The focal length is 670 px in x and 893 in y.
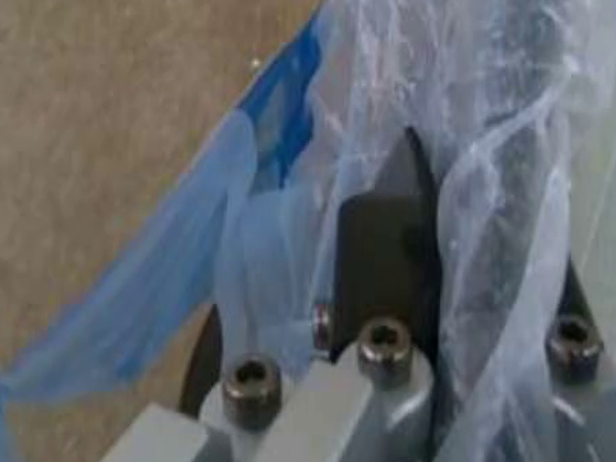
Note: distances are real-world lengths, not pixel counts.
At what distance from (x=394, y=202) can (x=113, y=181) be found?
13.97 inches

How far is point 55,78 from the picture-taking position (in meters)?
0.474

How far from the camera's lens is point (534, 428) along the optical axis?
0.314ft

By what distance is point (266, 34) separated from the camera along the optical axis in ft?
1.659

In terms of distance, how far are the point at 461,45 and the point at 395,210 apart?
1.02 inches

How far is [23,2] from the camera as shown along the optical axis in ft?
1.631

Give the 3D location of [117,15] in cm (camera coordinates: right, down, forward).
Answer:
(-13.9, -12.0, 50.0)

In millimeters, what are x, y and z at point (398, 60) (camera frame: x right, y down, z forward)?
(20, -28, 143)

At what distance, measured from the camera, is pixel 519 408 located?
3.80 inches

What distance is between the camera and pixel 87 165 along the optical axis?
45.1cm

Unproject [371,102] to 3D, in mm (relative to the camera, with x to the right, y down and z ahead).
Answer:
(14, -21, 146)

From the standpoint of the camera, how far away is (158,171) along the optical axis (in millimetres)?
453

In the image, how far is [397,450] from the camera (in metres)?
0.098

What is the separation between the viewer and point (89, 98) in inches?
18.54
